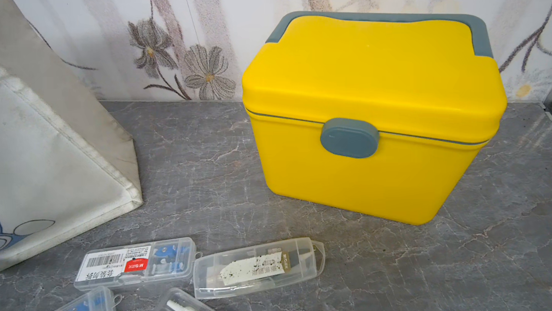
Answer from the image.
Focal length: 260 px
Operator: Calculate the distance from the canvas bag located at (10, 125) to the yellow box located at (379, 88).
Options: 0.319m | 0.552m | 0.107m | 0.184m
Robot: 0.319m
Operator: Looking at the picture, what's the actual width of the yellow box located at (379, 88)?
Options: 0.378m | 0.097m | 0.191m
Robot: 0.191m
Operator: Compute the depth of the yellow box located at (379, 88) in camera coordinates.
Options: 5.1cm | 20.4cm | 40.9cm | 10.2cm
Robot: 20.4cm
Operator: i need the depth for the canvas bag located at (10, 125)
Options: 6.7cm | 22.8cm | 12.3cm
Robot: 22.8cm
